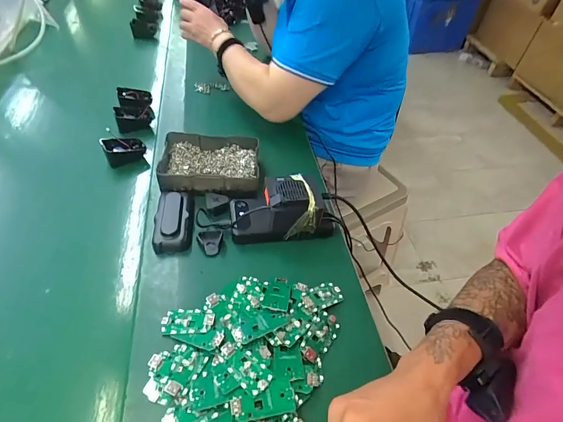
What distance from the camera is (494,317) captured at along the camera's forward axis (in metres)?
0.346

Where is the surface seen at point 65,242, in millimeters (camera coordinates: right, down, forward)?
(-356, 52, 565)

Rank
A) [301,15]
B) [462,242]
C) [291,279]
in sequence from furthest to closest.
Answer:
1. [462,242]
2. [301,15]
3. [291,279]

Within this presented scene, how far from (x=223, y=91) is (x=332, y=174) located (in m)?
0.325

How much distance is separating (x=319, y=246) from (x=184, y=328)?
0.227 meters

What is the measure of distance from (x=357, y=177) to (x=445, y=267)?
3.304 ft

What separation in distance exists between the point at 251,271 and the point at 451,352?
10.17 inches

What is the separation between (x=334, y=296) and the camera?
45.6 centimetres

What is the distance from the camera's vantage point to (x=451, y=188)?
6.004 ft

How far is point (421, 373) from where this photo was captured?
0.290m

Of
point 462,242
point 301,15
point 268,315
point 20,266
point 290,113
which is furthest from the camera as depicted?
point 462,242

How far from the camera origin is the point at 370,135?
767mm

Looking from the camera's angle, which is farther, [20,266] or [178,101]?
[178,101]

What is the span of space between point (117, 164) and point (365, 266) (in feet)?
3.045

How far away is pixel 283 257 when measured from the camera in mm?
506

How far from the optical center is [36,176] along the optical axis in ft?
1.974

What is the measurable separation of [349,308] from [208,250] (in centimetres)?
20.6

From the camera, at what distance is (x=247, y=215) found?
482mm

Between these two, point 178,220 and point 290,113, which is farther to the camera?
point 290,113

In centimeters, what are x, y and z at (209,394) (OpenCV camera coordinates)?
(-7.3, 18.7, 34.9)

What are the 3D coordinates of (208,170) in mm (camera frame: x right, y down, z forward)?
(-127, -70, 598)

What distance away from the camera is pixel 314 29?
59.7 centimetres

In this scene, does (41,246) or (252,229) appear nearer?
(252,229)
